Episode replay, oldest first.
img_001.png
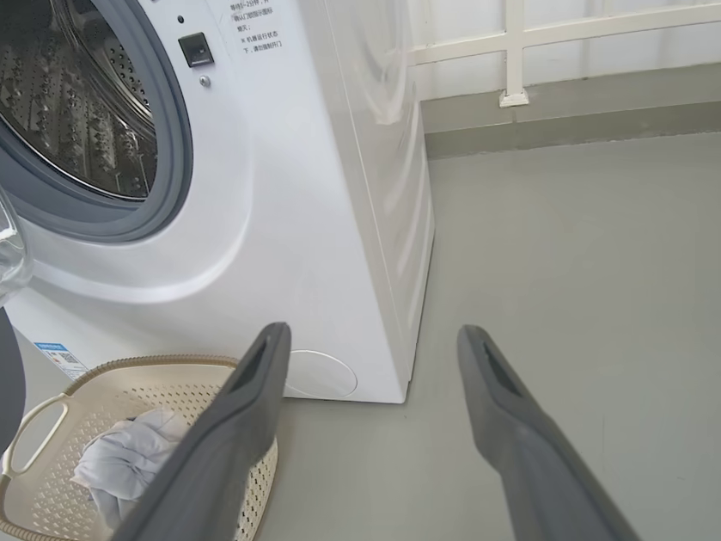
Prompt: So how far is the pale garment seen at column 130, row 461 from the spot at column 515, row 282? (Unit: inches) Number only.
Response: 22.4

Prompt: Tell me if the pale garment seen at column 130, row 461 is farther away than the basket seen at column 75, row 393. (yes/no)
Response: No.

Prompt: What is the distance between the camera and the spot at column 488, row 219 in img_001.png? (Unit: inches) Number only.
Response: 32.2

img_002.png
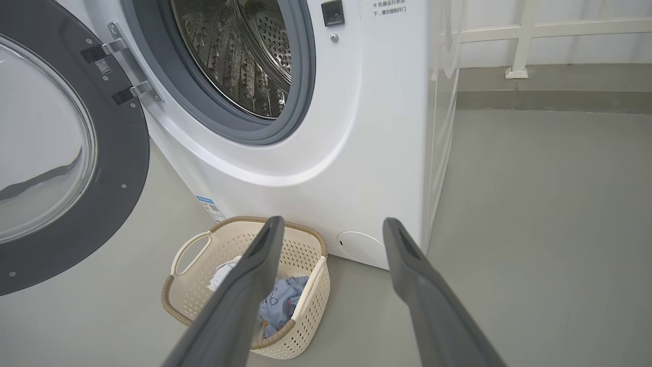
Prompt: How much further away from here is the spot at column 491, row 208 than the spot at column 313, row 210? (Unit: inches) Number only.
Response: 4.2

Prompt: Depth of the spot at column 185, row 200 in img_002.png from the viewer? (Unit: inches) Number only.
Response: 33.8

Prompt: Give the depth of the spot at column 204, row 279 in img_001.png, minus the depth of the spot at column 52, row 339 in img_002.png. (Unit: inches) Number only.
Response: -2.9

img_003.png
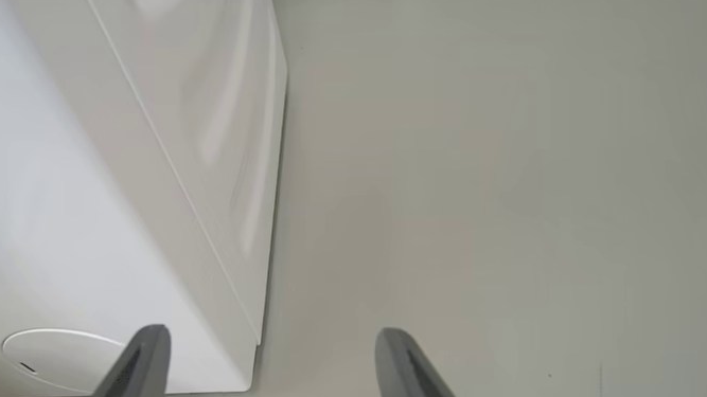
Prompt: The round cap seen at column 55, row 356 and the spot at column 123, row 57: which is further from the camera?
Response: round cap seen at column 55, row 356

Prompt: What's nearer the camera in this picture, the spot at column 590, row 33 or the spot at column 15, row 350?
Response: spot at column 15, row 350

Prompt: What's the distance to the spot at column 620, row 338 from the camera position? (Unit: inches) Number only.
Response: 14.4

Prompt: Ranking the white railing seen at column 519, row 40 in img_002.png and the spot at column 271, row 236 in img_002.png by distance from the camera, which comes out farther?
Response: white railing seen at column 519, row 40 in img_002.png

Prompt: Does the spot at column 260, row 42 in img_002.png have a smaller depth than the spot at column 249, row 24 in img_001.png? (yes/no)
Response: No.

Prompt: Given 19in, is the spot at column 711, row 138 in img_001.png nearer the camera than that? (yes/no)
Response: No.

